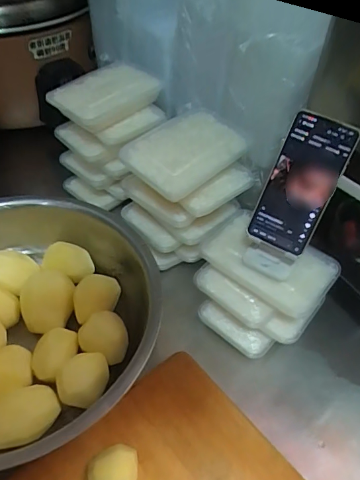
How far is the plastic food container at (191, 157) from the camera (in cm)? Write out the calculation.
Edge pixels: (145, 183), (226, 124)
Physical size ~ 13.9 cm
Size in the image = sqrt((226 - 145)**2 + (183 - 124)**2) = 100 px
Focal length ~ 420 px
Depth = focal length * physical size / size in the image = 420 * 13.9 / 100 = 58.4 cm
